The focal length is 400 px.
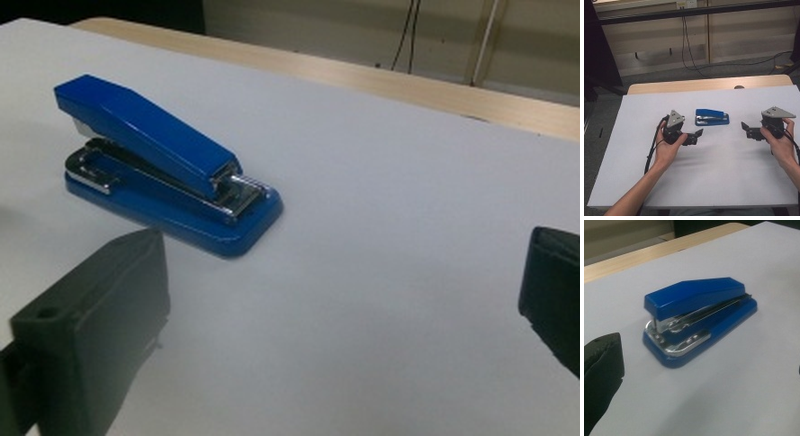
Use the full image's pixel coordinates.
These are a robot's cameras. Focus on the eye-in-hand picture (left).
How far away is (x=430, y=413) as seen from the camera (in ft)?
0.454

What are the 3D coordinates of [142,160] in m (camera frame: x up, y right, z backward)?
(0.031, -0.080, -0.218)

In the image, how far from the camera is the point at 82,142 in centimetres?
28.4

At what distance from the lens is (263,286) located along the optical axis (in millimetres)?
184

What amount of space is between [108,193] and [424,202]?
17.8 cm

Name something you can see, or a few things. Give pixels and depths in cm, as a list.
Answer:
- stapler [163, 164]: 20.0 cm

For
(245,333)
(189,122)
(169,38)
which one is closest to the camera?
(245,333)

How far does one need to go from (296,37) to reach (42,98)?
1.254 m

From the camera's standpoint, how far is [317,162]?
0.254 m

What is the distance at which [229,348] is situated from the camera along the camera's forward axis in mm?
162

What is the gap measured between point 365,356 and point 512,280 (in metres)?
0.081

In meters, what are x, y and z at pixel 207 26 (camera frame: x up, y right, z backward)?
(0.757, -0.324, -1.566)

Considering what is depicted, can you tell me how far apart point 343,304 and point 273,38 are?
1.488m

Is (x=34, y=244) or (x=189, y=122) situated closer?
(x=34, y=244)

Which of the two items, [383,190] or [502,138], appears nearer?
[383,190]

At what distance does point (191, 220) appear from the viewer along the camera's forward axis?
0.203 metres

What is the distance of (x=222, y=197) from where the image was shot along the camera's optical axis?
202 millimetres

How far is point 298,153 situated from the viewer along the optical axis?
261mm
